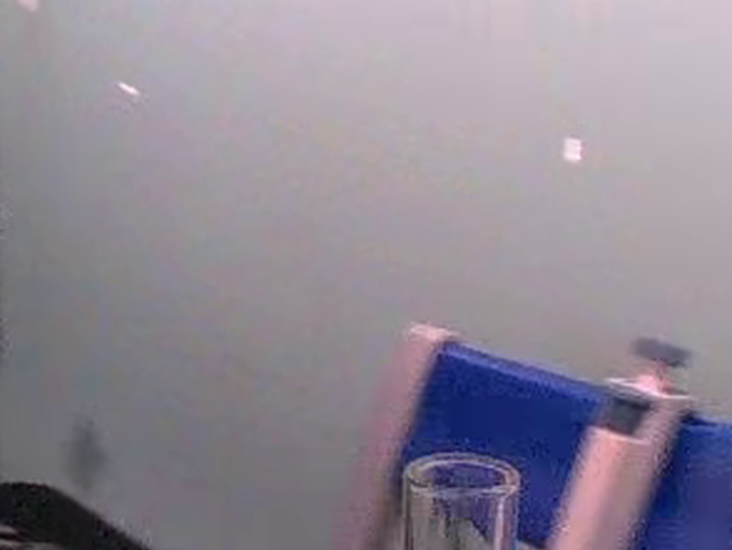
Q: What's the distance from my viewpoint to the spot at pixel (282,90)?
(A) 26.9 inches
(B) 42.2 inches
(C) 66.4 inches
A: (A)
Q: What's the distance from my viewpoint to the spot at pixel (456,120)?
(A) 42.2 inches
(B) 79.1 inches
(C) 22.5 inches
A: (C)
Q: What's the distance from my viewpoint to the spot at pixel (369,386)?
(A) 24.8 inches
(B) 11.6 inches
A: (A)
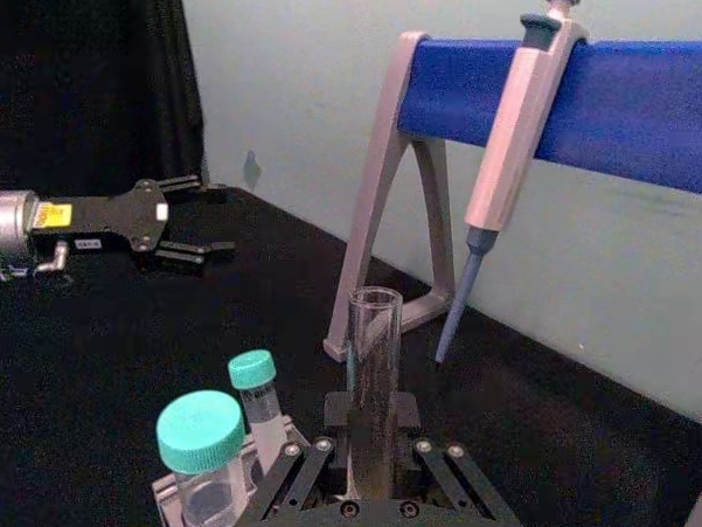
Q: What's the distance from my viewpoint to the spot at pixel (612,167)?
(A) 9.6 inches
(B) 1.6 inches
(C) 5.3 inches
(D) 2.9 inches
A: (A)
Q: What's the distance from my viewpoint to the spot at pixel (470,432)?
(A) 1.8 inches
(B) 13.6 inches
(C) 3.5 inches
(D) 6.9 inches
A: (B)
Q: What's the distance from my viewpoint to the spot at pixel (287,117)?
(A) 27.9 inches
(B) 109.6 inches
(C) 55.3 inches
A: (A)
